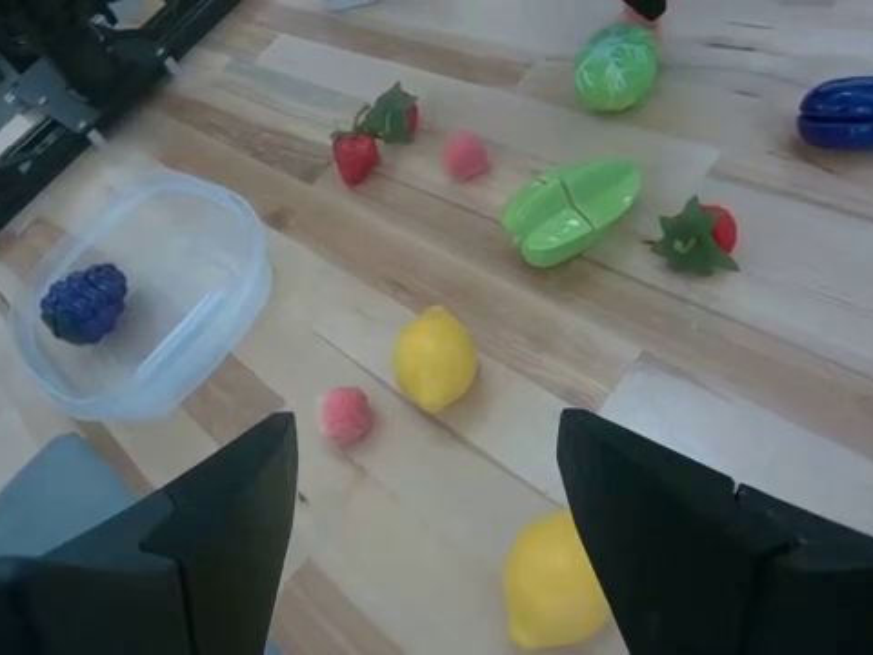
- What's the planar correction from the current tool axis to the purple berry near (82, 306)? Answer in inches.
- To center the purple berry near (82, 306) on the tool axis, the gripper moves 8.2in to the left and 2.7in down.
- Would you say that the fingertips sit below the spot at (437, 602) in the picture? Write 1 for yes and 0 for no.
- 0.
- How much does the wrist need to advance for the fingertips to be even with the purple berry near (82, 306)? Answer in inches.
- Around 11.1in forward.
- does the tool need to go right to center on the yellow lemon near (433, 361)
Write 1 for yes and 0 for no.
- 1
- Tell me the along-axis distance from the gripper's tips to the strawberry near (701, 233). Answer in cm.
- 18.2cm more.
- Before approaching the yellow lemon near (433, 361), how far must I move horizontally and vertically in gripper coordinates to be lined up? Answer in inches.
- Move the gripper 0.7in to the right and 2.3in down.
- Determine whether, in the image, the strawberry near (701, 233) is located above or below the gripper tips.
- In the image, the strawberry near (701, 233) is above the gripper tips.
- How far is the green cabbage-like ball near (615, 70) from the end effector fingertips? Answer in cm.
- roughly 31.6cm
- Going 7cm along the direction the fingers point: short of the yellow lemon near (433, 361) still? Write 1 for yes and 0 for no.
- 1
